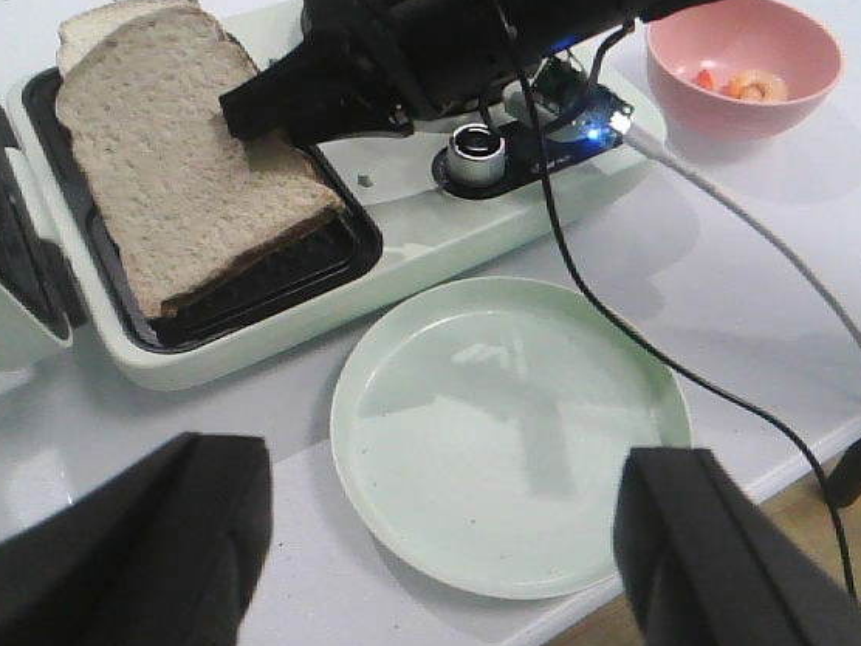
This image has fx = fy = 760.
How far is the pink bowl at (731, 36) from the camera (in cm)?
52.7
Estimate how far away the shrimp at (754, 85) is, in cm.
57.0
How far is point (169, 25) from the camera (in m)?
0.384
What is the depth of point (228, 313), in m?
0.378
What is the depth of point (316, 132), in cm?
36.1
